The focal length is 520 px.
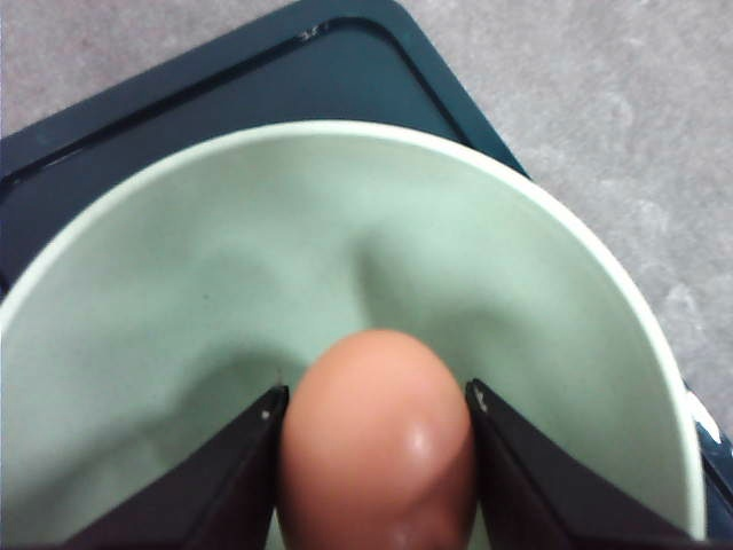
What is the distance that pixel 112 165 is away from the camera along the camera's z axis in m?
0.167

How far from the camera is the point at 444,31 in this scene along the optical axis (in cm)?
19.5

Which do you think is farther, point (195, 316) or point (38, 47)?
point (38, 47)

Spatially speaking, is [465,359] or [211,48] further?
[211,48]

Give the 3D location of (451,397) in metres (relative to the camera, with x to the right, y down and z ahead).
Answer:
(0.015, 0.026, 0.110)

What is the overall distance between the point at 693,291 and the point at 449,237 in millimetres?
102

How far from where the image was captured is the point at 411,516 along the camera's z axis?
0.095m

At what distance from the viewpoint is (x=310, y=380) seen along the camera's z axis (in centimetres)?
11.1

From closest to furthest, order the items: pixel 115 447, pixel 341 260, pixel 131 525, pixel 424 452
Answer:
1. pixel 131 525
2. pixel 424 452
3. pixel 115 447
4. pixel 341 260

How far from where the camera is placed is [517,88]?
191 mm

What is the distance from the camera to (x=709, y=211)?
0.606 feet

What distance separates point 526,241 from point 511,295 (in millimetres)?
16

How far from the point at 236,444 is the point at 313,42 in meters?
0.143

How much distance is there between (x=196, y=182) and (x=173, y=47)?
0.330 ft

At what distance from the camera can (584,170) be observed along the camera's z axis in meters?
0.185

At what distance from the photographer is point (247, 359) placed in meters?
0.146

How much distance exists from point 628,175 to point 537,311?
0.302 feet

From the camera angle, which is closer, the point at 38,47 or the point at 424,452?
the point at 424,452

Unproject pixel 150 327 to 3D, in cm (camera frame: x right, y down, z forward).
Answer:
(-5.4, 1.2, 12.3)

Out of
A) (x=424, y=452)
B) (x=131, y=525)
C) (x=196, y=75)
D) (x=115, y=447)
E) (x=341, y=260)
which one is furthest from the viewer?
(x=196, y=75)

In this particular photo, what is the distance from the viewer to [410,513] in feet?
0.310

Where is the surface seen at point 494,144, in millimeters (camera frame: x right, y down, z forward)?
(38, -44, 176)

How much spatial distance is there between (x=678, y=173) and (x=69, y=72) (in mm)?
216
